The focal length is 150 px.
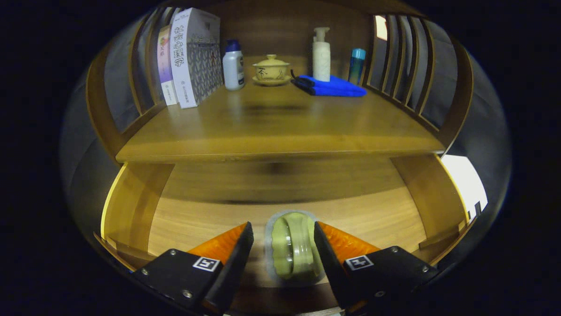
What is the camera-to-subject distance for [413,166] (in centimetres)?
22.5

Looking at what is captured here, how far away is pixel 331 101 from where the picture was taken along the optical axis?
25.1 centimetres

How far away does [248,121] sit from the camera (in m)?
0.185

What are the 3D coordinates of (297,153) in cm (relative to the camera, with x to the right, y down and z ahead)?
(1.6, -0.5, 14.2)

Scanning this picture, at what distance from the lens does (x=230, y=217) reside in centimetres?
19.9

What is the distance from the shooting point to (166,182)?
0.241 metres

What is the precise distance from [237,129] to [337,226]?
201 mm

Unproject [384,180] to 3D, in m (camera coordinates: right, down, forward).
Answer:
(0.209, 0.051, 0.256)

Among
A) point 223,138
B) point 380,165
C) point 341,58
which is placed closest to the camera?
point 223,138

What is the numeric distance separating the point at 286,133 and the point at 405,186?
11.30 inches

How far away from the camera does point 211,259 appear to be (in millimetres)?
64

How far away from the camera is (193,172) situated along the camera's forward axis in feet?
0.860

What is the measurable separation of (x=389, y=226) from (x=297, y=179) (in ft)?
0.611

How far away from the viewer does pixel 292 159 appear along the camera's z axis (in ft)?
0.474

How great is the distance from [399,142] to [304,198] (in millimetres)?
168

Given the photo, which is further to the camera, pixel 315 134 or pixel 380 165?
pixel 380 165

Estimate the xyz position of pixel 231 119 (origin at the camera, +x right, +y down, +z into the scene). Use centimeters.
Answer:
(-6.4, -5.9, 19.0)

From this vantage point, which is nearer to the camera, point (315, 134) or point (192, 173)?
point (315, 134)

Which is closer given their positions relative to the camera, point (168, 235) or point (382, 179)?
point (168, 235)

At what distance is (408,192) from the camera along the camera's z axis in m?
0.230

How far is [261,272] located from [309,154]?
172 mm

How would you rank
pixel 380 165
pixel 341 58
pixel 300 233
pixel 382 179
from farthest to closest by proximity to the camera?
1. pixel 341 58
2. pixel 380 165
3. pixel 382 179
4. pixel 300 233

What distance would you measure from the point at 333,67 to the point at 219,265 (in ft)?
1.718
